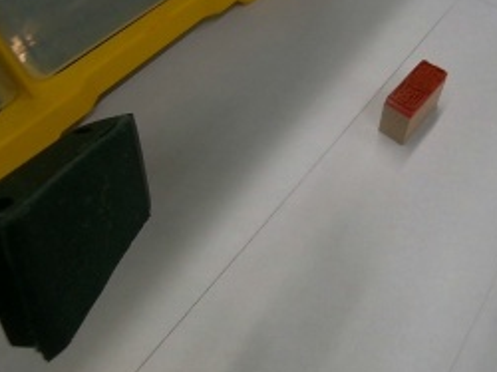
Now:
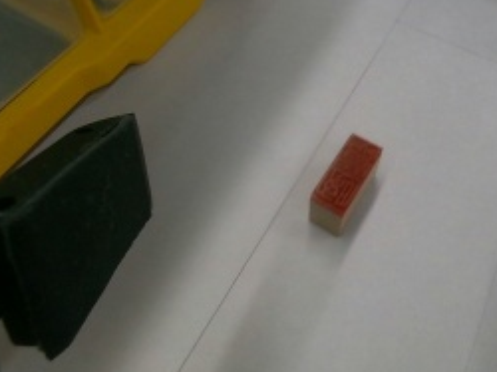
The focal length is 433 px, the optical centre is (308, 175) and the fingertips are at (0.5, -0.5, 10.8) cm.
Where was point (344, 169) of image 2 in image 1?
[414, 83]
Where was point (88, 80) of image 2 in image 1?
[208, 5]
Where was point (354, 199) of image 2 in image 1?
[422, 108]
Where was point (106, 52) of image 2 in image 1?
out of view
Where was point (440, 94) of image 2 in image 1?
out of view
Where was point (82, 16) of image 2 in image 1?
out of view
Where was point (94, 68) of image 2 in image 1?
out of view
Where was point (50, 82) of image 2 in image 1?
[180, 2]
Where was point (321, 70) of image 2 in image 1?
[396, 21]
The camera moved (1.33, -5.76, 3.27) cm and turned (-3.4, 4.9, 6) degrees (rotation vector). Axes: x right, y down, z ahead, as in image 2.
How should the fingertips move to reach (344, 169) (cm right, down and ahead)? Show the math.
Match in image 1: (414, 83)
Lens distortion: small
Without the rotation = (414, 83) rotated by (3.4, -4.9, -6) degrees = (365, 49)
Disparity in y = 49 − 169 = -120 px
Pixels from centre = 49 − 175 = -126 px
Depth = (focal length × move down − pixels from centre × move ahead) ÷ disparity = (433 × (-5.76) − (-126) × 3.27) ÷ (-120) = (-2494.08 − (-412.02)) ÷ (-120) = -2082.06 ÷ (-120) = 17.4 cm
Right of the camera = (x − centre x) × depth ÷ focal length = (344 − 308) × 17.4 ÷ 433 = 1.4 cm
Down from the camera = (y − centre y) × depth ÷ focal length = (169 − 175) × 17.4 ÷ 433 = -0.2 cm
Offset = (right, down, depth) − fingertips = (1.4, -0.2, 17.4) − (0.5, -0.5, 10.8) = (0.9, 0.3, 6.6) cm
Would the fingertips close on that exact spot? no
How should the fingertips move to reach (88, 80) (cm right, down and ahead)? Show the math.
Match in image 1: (208, 5)
Lens distortion: small
Without the rotation = (208, 5) rotated by (3.4, -4.9, -6) degrees = (145, -16)
Disparity in y = -16 − 80 = -96 px
Pixels from centre = -16 − 175 = -191 px
Depth = (focal length × move down − pixels from centre × move ahead) ÷ disparity = (433 × (-5.76) − (-191) × 3.27) ÷ (-96) = (-2494.08 − (-624.57)) ÷ (-96) = -1869.51 ÷ (-96) = 19.5 cm
Right of the camera = (x − centre x) × depth ÷ focal length = (88 − 308) × 19.5 ÷ 433 = -9.9 cm
Down from the camera = (y − centre y) × depth ÷ focal length = (80 − 175) × 19.5 ÷ 433 = -4.3 cm
Offset = (right, down, depth) − fingertips = (-9.9, -4.3, 19.5) − (0.5, -0.5, 10.8) = (-10.4, -3.8, 8.7) cm
Would the fingertips close on that exact spot? no
